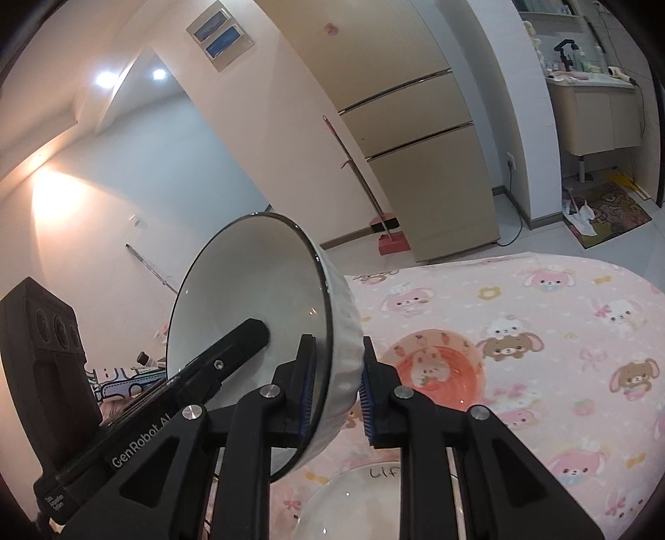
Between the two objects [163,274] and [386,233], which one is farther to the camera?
[163,274]

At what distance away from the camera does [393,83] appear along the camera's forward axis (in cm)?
76.4

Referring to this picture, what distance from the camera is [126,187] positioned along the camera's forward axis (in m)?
1.85

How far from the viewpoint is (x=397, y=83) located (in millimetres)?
760

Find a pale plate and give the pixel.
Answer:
(358, 507)

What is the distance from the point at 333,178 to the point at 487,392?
1.60 m

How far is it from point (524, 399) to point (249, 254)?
12.02 inches

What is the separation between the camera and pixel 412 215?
119.7cm

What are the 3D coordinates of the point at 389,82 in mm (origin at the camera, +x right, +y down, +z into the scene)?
(227, -758, 766)

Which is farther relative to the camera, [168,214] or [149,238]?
[168,214]

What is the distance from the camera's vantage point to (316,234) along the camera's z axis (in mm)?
2009

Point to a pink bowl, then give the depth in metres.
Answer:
(436, 370), 0.273 metres

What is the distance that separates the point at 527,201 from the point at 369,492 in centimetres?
150.9

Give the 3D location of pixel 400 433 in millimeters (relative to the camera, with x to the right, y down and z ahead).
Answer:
(20, 46, 63)

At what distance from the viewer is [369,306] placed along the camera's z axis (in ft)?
1.41

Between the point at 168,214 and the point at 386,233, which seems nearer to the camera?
the point at 386,233

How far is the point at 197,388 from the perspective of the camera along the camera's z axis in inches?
3.99

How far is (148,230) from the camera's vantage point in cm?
203.9

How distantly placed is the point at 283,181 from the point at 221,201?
1639 mm
